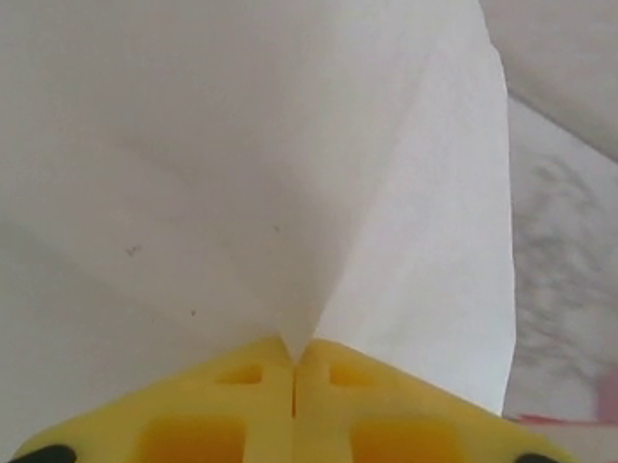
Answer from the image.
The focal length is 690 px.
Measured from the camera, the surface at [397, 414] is 7.3 centimetres away.
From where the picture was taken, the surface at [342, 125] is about 13.9 centimetres away.
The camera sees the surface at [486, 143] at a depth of 15.9 centimetres.
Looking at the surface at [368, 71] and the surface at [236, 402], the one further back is the surface at [368, 71].
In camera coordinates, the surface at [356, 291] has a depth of 14.0 centimetres.
